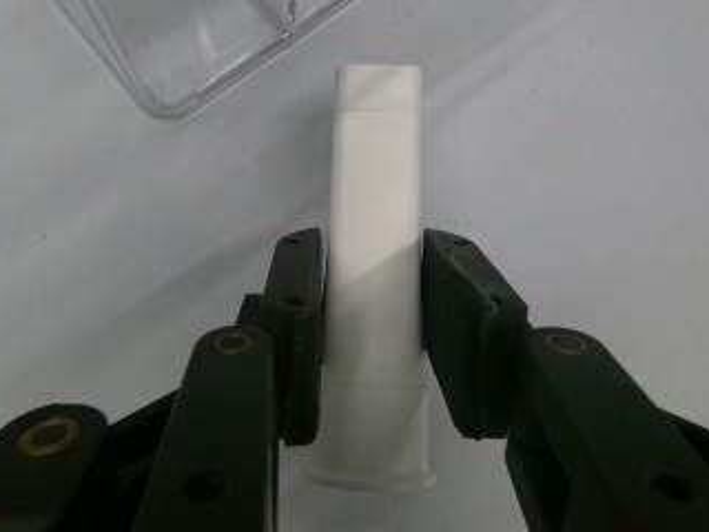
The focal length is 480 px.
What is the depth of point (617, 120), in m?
0.132
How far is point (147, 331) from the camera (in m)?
0.112
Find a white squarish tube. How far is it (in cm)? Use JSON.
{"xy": [375, 222], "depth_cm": 9.9}
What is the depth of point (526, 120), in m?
0.129
